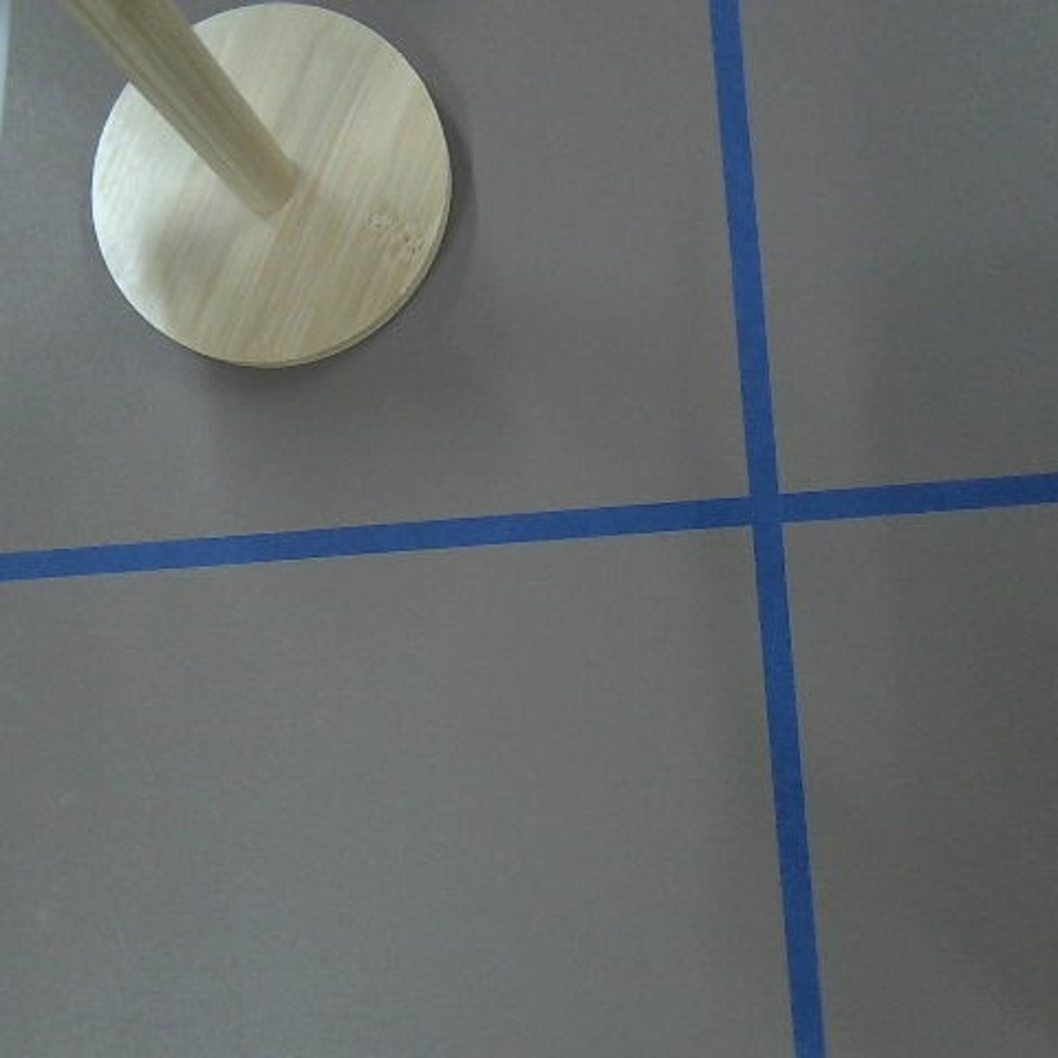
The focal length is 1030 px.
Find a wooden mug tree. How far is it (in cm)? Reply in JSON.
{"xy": [272, 166], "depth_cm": 33.2}
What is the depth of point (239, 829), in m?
0.36
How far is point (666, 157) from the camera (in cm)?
35.7
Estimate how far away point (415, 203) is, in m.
0.35
